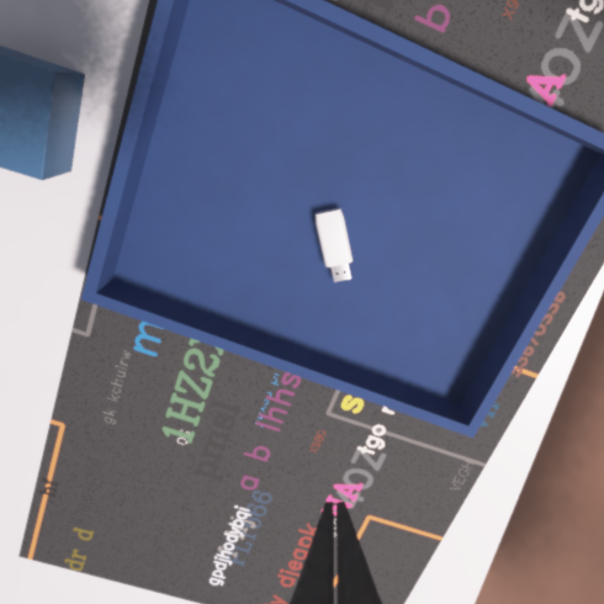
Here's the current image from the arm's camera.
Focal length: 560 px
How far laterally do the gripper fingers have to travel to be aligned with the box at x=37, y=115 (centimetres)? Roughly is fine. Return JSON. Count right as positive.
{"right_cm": -16}
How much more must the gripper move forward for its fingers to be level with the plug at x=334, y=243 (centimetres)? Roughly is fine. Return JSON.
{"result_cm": 25}
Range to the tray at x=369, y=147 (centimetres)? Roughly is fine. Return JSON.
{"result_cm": 36}
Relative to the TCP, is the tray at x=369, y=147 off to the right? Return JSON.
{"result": true}
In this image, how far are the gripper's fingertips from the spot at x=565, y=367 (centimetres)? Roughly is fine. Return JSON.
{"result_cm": 33}
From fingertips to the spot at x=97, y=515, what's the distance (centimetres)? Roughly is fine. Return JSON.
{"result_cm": 40}
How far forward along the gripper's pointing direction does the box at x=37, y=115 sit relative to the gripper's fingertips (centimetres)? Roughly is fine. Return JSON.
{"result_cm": 22}
